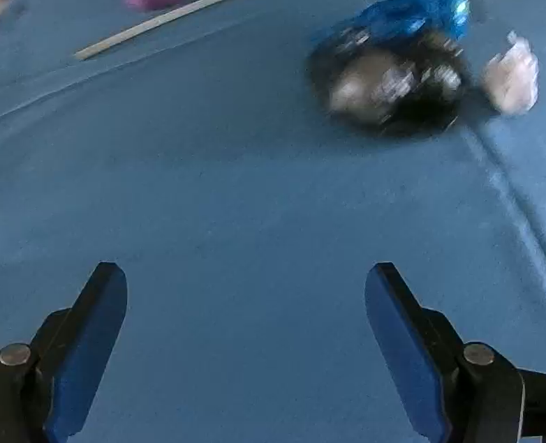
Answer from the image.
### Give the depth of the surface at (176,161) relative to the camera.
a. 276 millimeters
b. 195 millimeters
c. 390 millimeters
a.

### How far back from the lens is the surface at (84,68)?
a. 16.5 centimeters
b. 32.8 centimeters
b.

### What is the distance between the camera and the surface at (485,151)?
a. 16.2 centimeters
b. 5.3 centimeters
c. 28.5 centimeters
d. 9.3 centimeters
c.

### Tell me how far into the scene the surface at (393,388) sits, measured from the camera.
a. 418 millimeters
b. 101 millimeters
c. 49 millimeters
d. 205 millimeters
d.

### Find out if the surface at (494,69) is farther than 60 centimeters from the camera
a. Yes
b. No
b.

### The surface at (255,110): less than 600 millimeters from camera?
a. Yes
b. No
a.

